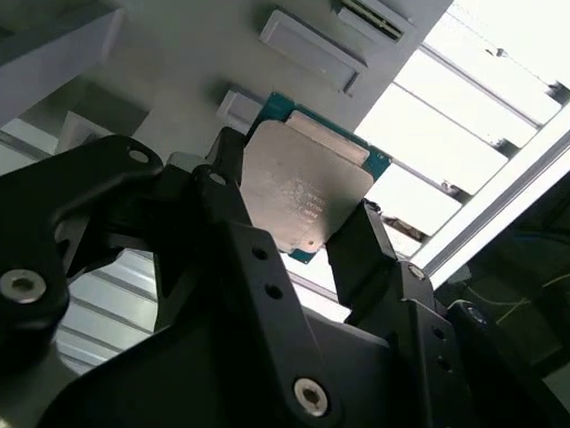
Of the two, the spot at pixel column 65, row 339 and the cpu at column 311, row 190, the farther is the spot at pixel column 65, row 339.
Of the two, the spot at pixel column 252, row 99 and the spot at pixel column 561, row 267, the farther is the spot at pixel column 561, row 267.
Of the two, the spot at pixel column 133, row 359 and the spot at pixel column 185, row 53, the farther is the spot at pixel column 185, row 53.
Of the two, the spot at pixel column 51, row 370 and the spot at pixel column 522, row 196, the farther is the spot at pixel column 522, row 196.
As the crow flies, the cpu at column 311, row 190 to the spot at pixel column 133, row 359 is 0.09 m.
